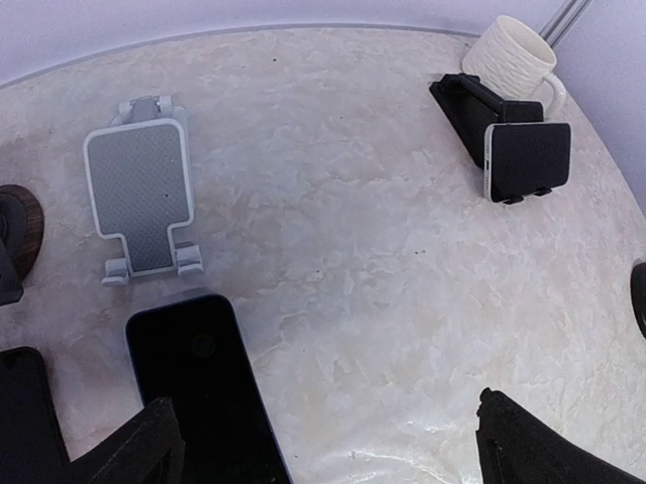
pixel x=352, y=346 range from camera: 231 millimeters.
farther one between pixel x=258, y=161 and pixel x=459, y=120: Pixel x=459, y=120.
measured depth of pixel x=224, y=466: 176 millimeters.
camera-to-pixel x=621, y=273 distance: 329 millimeters.
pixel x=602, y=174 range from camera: 397 millimeters.
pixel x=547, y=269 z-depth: 299 millimeters.
